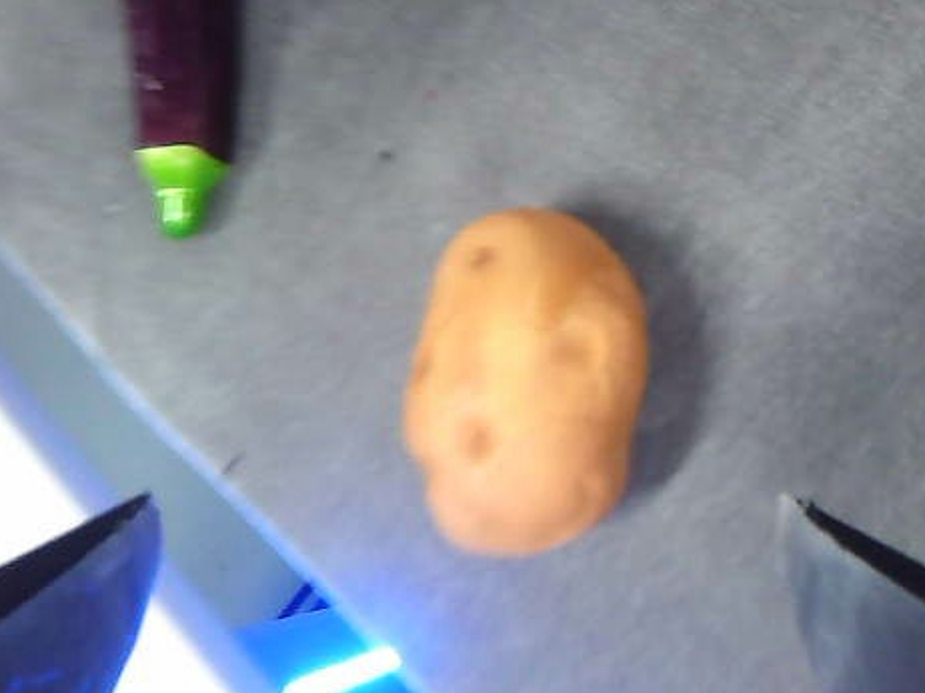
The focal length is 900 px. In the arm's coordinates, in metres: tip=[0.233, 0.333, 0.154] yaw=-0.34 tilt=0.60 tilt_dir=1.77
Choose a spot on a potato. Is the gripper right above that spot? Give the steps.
Potato: at (531, 357)
Going straight down, the gripper lands at: (619, 498)
Offset right in the picture ≈ -0.016 m
Offset up in the picture ≈ 0.034 m
Picture right, in the arm's axes = (cos(yaw), sin(yaw)) = (cos(-0.34), sin(-0.34)) = (0.943, -0.333)
Picture up, in the arm's axes = (-sin(yaw), cos(yaw)) = (0.333, 0.943)
Move = offset right × picture right + offset up × picture up = -0.016 × (0.943, -0.333) + 0.034 × (0.333, 0.943) = (-0.004, 0.037) m
Goal = tip + move = (0.233, 0.333) + (-0.004, 0.037) = (0.229, 0.370) m
Length of the move = √((-0.004)² + 0.037²) = 0.037 m
Lined up (within 0.02 m)? 0.037 ≥ 0.02, so no
